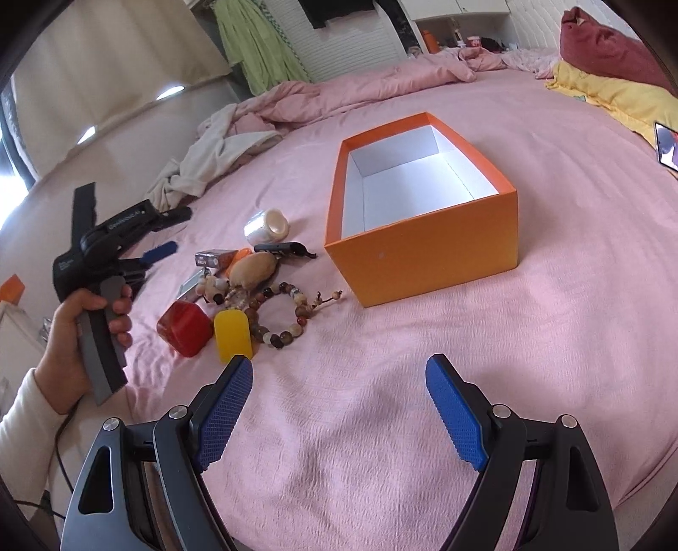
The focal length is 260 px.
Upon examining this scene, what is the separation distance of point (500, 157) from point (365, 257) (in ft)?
0.84

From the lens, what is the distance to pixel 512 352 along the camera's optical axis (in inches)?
4.88

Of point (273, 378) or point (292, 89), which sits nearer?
point (273, 378)

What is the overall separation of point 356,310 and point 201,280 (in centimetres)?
20.7

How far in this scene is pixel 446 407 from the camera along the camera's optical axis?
0.09m

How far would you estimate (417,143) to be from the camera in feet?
1.03

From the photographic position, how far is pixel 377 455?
0.397ft

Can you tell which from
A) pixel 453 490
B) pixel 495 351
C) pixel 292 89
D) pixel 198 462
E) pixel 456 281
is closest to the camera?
pixel 198 462

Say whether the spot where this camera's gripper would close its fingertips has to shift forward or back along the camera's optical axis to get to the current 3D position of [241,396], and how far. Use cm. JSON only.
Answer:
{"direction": "back", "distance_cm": 2.9}

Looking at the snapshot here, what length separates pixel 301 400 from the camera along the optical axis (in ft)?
0.55

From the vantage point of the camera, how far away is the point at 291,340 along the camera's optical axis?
0.679 feet

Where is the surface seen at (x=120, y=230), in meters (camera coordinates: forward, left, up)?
(0.170, 0.198, 0.052)

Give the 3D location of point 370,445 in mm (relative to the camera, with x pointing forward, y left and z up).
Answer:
(127, -18, -88)

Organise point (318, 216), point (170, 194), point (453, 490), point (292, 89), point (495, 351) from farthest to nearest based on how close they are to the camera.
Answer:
point (292, 89) > point (170, 194) > point (318, 216) > point (495, 351) > point (453, 490)

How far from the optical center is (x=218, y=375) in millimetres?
217

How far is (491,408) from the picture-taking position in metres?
0.07

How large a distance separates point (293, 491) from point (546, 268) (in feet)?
0.74

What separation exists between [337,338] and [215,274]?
9.52 inches

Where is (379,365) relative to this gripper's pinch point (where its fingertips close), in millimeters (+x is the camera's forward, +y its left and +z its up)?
(33, -25, -13)

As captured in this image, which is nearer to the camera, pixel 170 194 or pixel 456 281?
pixel 456 281

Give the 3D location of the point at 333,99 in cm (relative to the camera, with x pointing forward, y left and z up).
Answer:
(93.8, 2.4, 84.0)

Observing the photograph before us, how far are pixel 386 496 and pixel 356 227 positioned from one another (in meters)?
0.21

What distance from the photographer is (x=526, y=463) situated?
8.2cm

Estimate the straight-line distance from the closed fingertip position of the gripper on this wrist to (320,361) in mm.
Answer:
58

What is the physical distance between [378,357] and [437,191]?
197 mm

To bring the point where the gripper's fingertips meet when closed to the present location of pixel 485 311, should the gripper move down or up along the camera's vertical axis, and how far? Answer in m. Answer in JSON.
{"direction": "up", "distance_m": 0.022}

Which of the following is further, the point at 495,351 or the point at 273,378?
the point at 273,378
